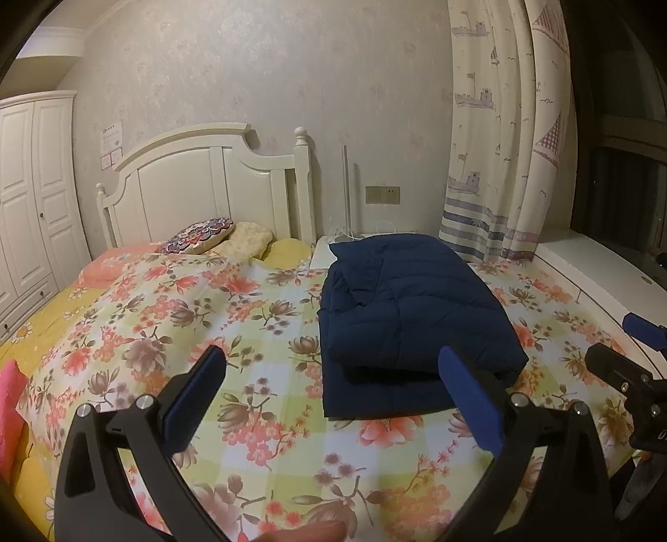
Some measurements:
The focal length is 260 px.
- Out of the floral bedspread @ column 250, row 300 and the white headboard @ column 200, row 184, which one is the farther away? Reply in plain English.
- The white headboard sits farther back.
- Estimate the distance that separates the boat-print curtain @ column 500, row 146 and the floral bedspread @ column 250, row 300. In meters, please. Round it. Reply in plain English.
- Roughly 0.90 m in a straight line.
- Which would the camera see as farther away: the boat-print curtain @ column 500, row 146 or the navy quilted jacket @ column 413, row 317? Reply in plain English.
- I think the boat-print curtain.
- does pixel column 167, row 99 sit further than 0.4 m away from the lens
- Yes
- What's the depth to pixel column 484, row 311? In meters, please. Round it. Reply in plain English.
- That's 0.27 m.
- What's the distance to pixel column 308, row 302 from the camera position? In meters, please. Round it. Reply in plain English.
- Its depth is about 0.50 m.
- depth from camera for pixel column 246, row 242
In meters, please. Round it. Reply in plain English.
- Pixel column 246, row 242 sits about 1.07 m away.
